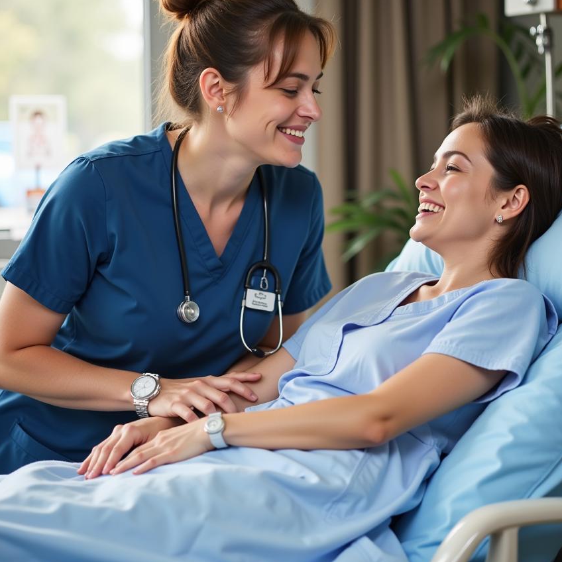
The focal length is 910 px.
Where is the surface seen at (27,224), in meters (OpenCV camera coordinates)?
(-0.88, -0.20, 3.15)

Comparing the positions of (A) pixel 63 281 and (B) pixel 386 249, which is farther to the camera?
(B) pixel 386 249

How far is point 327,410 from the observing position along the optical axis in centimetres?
135

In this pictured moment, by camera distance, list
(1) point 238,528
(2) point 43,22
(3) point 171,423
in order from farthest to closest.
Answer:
(2) point 43,22 > (3) point 171,423 > (1) point 238,528

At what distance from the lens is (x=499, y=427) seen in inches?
53.3

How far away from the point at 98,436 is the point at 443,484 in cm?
74

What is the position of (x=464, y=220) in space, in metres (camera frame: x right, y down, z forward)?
(0.33, -0.11, 1.62)

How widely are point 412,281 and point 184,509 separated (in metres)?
0.72

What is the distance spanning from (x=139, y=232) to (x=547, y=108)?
4.70 feet

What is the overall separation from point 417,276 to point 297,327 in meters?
0.36

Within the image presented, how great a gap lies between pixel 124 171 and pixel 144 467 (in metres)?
0.62

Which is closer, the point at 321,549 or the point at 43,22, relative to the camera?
the point at 321,549

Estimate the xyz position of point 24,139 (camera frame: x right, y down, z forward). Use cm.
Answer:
(-87, -48, 307)

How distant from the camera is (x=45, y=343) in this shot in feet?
5.66

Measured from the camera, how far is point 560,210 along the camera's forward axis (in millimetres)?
1678

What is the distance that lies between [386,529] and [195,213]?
0.75 m

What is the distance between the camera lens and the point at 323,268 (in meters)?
2.06

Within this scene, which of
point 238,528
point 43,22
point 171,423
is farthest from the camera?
point 43,22

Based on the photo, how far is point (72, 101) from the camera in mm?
3172

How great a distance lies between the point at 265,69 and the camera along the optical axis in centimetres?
171

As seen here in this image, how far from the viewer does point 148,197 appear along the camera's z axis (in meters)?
1.76

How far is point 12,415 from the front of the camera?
1.78 m

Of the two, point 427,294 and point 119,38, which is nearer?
point 427,294
